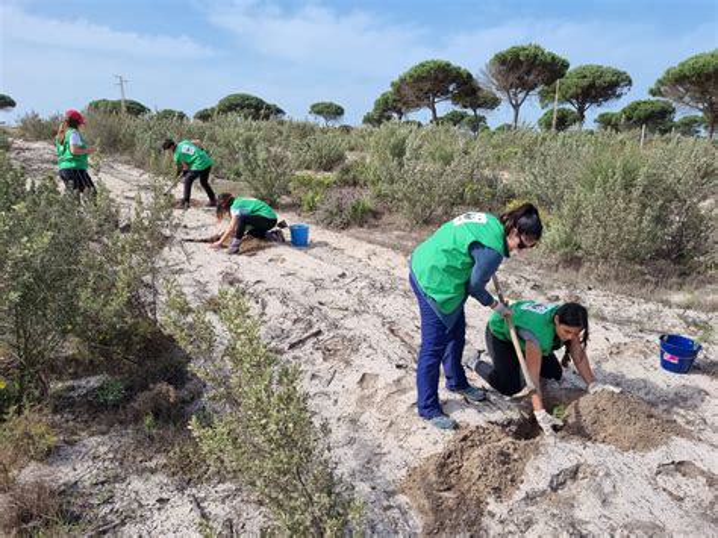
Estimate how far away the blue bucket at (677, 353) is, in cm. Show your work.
Edge pixels: (659, 347), (701, 347)
Physical span ≈ 28.8 cm
Span in the image = 701 - 659 = 42 px
Focal length ≈ 540 px
Distance from the camera = focal length × physical span / span in the image = 540 × 28.8 / 42 = 370.3 cm
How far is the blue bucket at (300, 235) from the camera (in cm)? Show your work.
Edge pixels: (299, 223), (299, 247)
Physical span ≈ 28.5 cm
Span in the image = 247 - 223 = 24 px
Distance from the camera = focal length × physical span / span in the image = 540 × 28.5 / 24 = 641.2 cm
